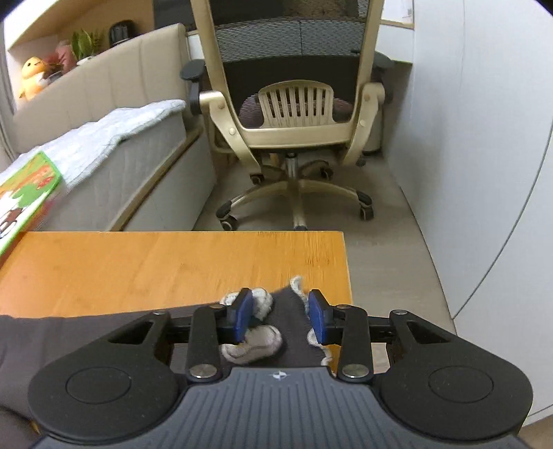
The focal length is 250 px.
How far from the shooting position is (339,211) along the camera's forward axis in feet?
3.478

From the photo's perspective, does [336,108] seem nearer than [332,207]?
Yes

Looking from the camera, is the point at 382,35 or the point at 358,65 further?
the point at 382,35

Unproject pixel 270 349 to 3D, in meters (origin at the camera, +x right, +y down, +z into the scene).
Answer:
(-0.003, 0.060, 0.129)

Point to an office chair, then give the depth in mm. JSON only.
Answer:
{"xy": [294, 114], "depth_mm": 635}

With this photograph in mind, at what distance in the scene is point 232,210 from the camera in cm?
99.8

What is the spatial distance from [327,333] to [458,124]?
0.781 meters

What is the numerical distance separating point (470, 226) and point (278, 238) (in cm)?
62.0

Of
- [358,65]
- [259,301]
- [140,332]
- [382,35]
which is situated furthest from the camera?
[382,35]

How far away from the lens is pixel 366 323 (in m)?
0.082

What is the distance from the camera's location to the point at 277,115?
637mm

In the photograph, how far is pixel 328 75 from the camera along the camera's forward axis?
1.956ft

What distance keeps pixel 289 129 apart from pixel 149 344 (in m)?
0.657

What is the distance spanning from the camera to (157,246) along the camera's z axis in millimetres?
232

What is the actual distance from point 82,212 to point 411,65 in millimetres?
1223

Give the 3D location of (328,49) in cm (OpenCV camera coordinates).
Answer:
(13.7, -49.4, 54.3)

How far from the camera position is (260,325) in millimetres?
137

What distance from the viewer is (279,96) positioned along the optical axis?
616mm
